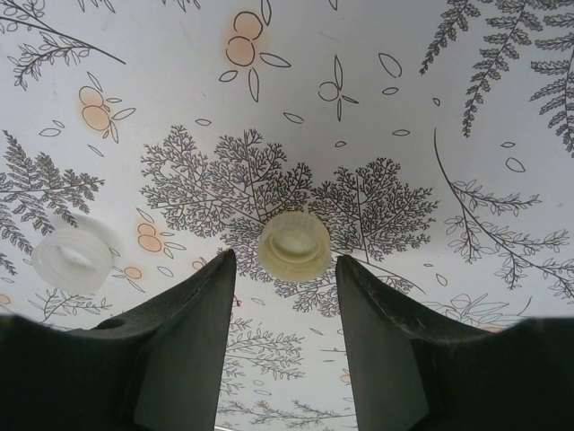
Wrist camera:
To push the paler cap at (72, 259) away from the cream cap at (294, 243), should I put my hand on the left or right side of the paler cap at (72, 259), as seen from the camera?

right

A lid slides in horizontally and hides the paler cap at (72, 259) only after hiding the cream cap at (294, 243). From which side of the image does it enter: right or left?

right

